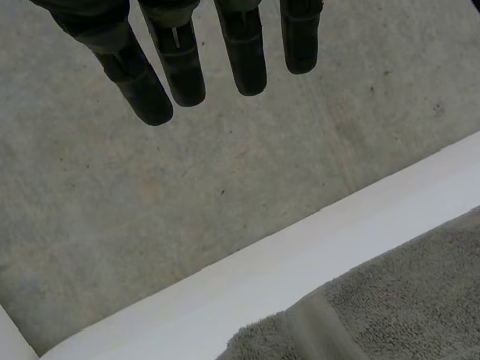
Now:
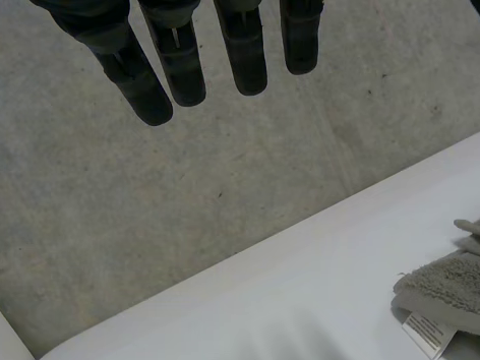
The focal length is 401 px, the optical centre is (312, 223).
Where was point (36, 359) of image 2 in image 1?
[38, 356]
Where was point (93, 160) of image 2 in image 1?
[95, 157]
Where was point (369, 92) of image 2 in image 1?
[372, 89]
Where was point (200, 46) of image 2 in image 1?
[202, 44]
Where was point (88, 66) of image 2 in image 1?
[91, 63]
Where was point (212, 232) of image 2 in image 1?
[214, 229]
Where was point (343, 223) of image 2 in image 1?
[345, 220]
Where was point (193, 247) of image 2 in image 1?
[195, 244]
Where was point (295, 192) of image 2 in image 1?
[297, 190]
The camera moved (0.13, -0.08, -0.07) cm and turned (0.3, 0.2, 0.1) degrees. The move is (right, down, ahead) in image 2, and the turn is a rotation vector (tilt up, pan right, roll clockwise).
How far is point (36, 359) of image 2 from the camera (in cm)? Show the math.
In image 1: (38, 356)
Lens distortion: small
With the camera's turn undone = (38, 356) rotated by (-0.3, -0.2, -0.1) degrees = (36, 359)
Disparity in x = 36 - 36 = 0 px, too small to triangulate
Estimated depth: about 59.5 cm
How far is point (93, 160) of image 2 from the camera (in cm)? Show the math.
In image 1: (95, 157)
Lens distortion: small
With the camera's turn undone = (95, 157) rotated by (-0.3, -0.2, -0.1) degrees = (93, 159)
Disparity in y = 159 - 160 = -1 px, too small to triangulate
Estimated depth: about 58.3 cm
